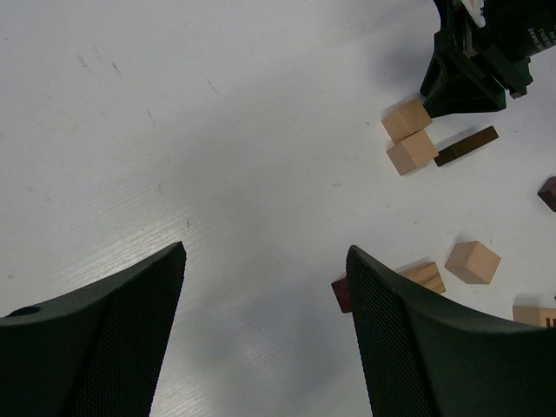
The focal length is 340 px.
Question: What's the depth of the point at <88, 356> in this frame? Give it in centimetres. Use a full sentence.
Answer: From the look of it, the point at <88, 356> is 7.6 cm from the camera.

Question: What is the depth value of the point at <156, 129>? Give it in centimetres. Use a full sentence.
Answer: The depth at the point at <156, 129> is 30.7 cm.

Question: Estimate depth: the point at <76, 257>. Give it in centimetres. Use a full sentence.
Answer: The point at <76, 257> sits 27.6 cm from the camera.

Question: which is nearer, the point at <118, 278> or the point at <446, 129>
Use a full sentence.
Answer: Of the point at <118, 278> and the point at <446, 129>, the lower depth value goes to the point at <118, 278>.

